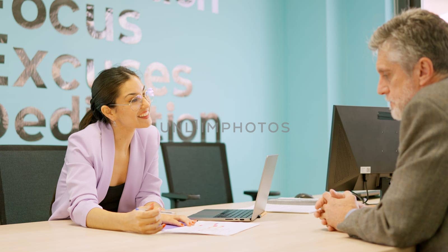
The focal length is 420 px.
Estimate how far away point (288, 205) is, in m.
2.04
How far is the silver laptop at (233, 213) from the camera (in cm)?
164.4
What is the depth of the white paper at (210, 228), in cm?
139.7
